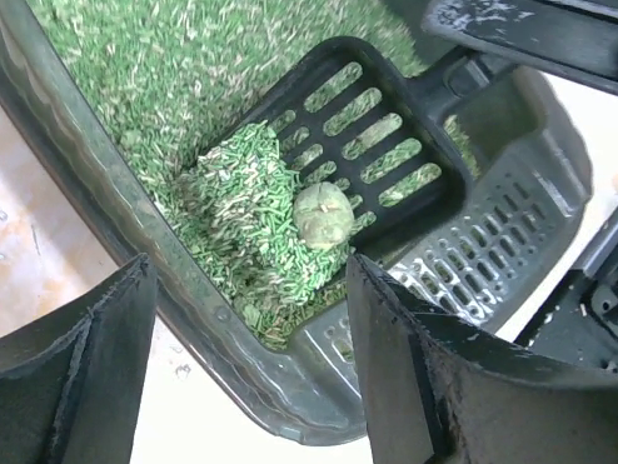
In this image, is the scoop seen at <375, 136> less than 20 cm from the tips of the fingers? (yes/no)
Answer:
yes
